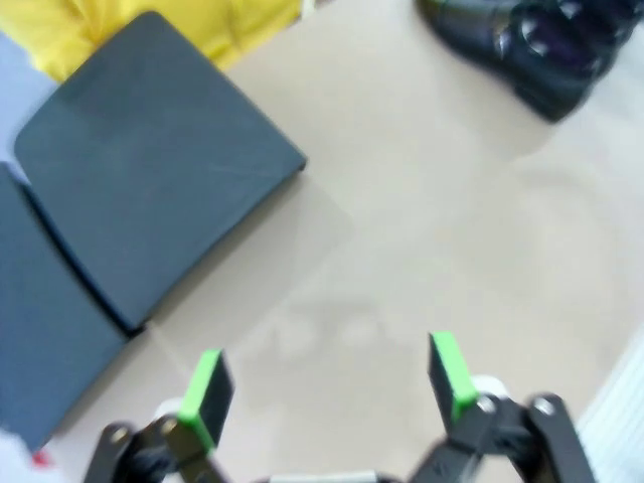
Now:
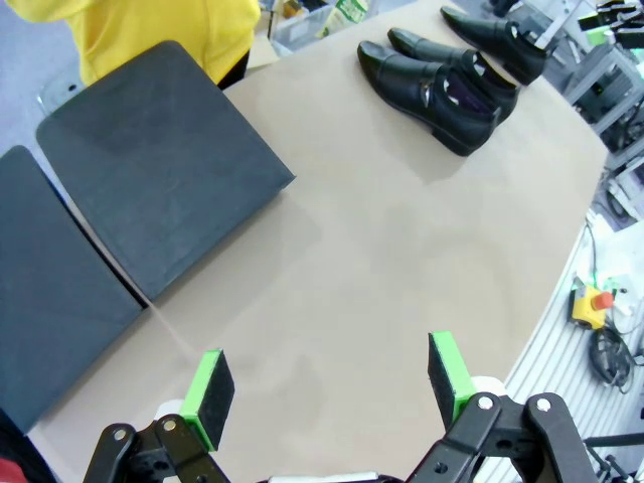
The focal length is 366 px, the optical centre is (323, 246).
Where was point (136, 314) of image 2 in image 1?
[119, 347]
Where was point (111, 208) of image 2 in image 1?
[87, 222]
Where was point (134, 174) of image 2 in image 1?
[111, 178]
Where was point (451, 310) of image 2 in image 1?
[529, 339]
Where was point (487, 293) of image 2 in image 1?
[579, 314]
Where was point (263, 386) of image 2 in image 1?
[275, 428]
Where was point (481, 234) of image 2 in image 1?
[577, 233]
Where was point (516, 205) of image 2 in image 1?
[621, 191]
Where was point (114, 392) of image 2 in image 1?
[116, 416]
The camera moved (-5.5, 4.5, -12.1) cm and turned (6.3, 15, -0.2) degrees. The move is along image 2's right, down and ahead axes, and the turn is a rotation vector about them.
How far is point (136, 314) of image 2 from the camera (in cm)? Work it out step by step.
Match in image 1: (119, 347)
Lens distortion: too large to triangulate
Depth ≈ 33.2 cm
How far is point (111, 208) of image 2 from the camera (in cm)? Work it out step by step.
Match in image 1: (87, 222)
Lens distortion: too large to triangulate
Depth ≈ 33.8 cm
